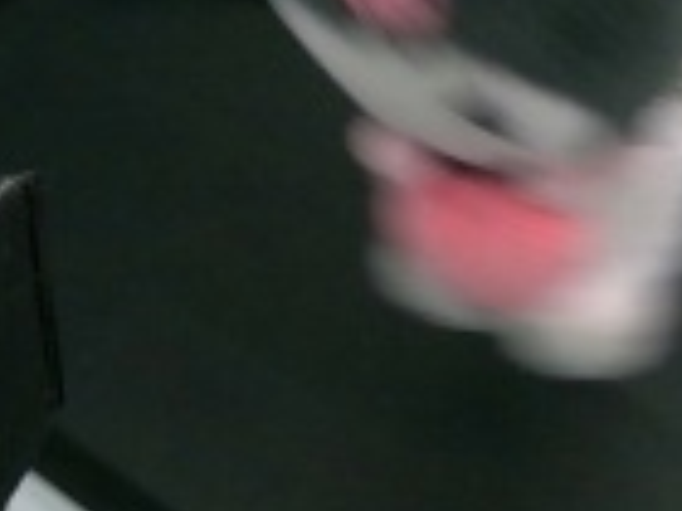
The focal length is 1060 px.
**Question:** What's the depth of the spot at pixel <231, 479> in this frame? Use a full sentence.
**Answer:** The spot at pixel <231, 479> has a depth from the camera of 224 mm.

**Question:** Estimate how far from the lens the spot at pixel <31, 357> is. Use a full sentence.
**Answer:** Judging by eye, the spot at pixel <31, 357> is 99 mm from the camera.

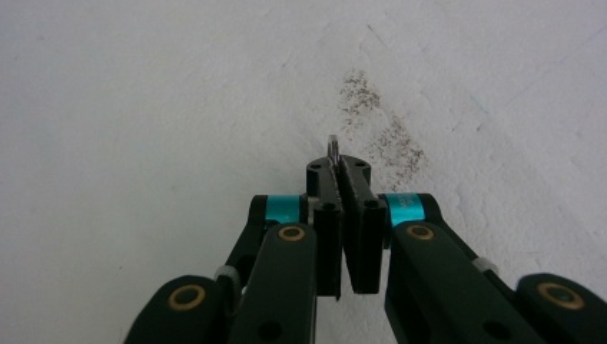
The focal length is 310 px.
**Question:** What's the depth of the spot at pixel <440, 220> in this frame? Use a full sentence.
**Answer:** The spot at pixel <440, 220> has a depth from the camera of 81 mm.

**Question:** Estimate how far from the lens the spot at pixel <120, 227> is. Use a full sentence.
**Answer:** Judging by eye, the spot at pixel <120, 227> is 127 mm from the camera.

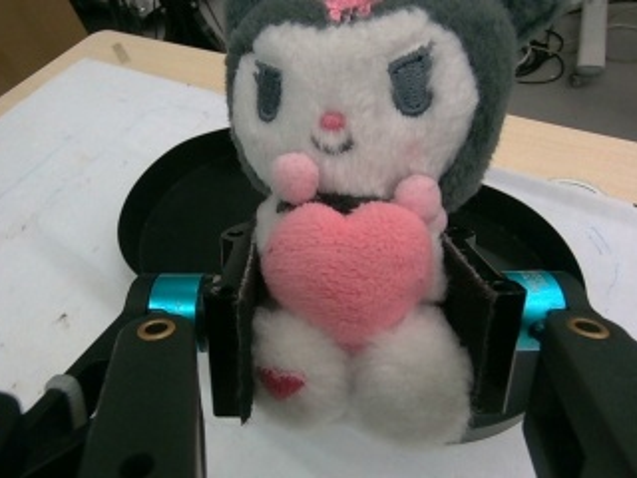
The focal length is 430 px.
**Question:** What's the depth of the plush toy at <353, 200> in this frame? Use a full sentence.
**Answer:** The plush toy at <353, 200> has a depth from the camera of 88 mm.

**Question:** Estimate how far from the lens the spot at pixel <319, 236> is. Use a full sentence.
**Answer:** Judging by eye, the spot at pixel <319, 236> is 80 mm from the camera.

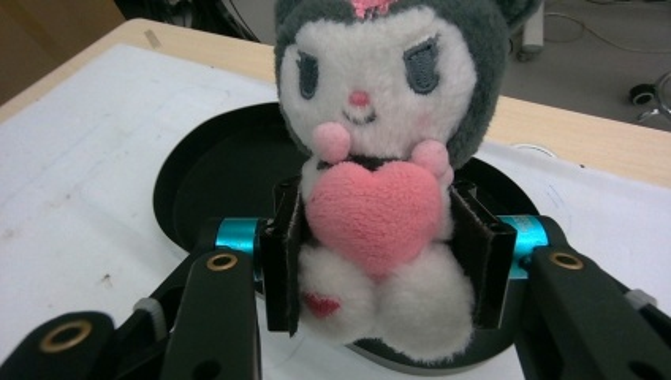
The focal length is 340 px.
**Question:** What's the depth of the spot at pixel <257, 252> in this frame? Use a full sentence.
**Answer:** The spot at pixel <257, 252> has a depth from the camera of 79 mm.

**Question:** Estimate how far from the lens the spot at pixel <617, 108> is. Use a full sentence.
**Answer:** Judging by eye, the spot at pixel <617, 108> is 1093 mm from the camera.

